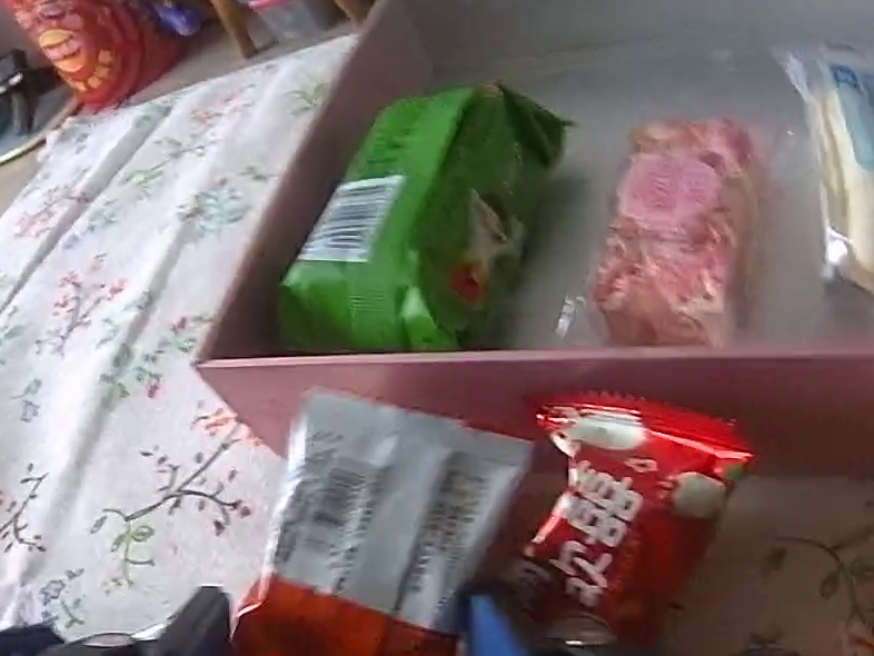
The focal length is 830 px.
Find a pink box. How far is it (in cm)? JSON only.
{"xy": [771, 403], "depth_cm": 14.6}
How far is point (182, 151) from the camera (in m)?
0.391
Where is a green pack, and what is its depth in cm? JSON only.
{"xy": [418, 219], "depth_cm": 20.1}
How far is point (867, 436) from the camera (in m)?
0.146
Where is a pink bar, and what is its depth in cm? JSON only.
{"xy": [677, 231], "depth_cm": 18.4}
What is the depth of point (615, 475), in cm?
14.4
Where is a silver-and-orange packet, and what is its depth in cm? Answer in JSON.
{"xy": [381, 580], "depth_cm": 15.3}
